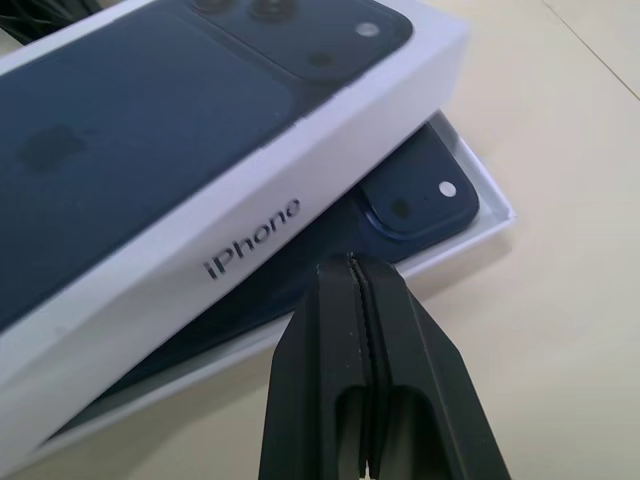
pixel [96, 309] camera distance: 7.3 centimeters.
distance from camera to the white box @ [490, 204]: 14.0 centimeters.
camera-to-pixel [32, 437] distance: 8.3 centimeters.
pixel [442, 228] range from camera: 12.2 centimeters.
